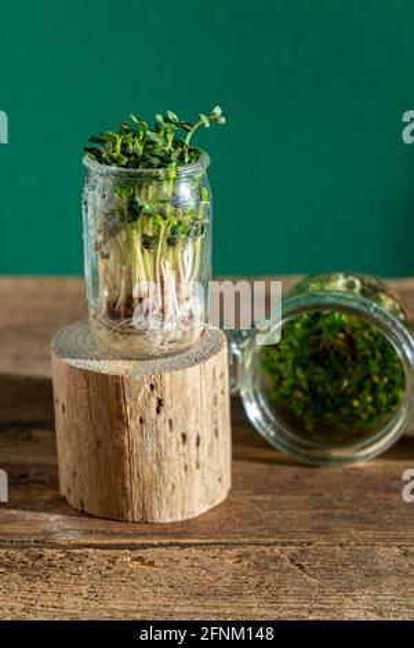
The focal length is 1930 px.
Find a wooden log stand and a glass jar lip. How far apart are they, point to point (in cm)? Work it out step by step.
Wooden log stand: pixel (141, 429), depth: about 94.7 cm
Glass jar lip: pixel (148, 171), depth: about 93.3 cm
Offset across the image: about 12.5 cm
Depth offset = 94.7 - 93.3 = 1.4 cm
Distance = sqrt(offset across the image^2 + depth offset^2) = sqrt(12.5^2 + 1.4^2) = 12.6 cm
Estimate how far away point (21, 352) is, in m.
1.159
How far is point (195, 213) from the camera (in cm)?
95.5
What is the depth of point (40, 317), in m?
1.212
